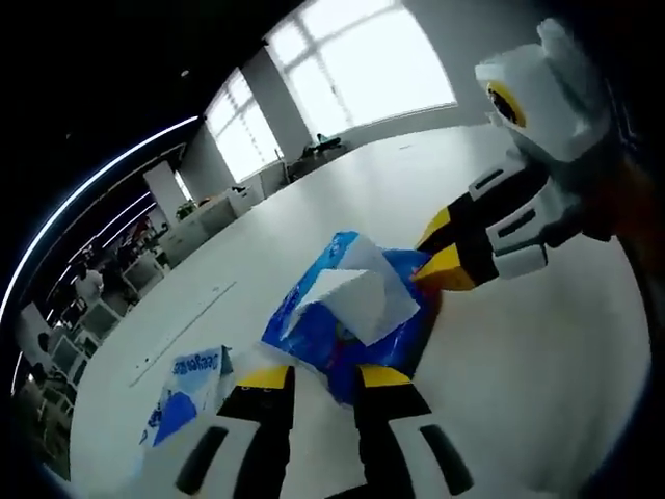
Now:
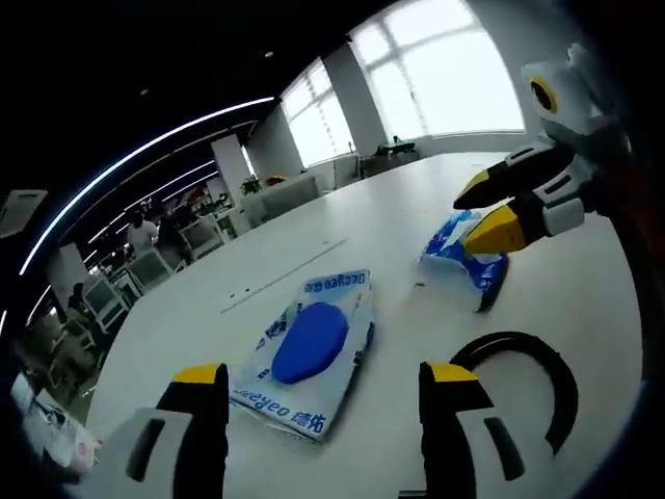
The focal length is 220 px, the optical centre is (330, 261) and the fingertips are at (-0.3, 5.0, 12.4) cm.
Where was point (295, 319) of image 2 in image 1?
[165, 410]
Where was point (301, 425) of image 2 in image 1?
out of view
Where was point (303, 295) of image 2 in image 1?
[172, 379]
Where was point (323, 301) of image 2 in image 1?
[183, 391]
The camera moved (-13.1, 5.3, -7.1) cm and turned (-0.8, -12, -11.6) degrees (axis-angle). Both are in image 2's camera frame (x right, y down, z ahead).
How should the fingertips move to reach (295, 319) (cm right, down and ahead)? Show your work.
Match in image 1: (165, 410)
Lens distortion: too large to triangulate
Estimated depth ≈ 25.7 cm
Right of the camera ≈ -4.2 cm
Down from the camera ≈ 7.0 cm
Offset = (right, down, depth) - fingertips = (-4.2, 7.0, 25.7) - (-0.3, 5.0, 12.4) = (-3.9, 2.0, 13.3) cm
Between the fingers? no
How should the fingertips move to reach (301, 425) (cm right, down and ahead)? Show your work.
Match in image 1: out of view, so can't triangulate
Estimated depth ≈ 13.7 cm
Right of the camera ≈ -2.2 cm
Down from the camera ≈ 12.9 cm
Offset = (right, down, depth) - fingertips = (-2.2, 12.9, 13.7) - (-0.3, 5.0, 12.4) = (-1.9, 7.9, 1.3) cm
Between the fingers? no
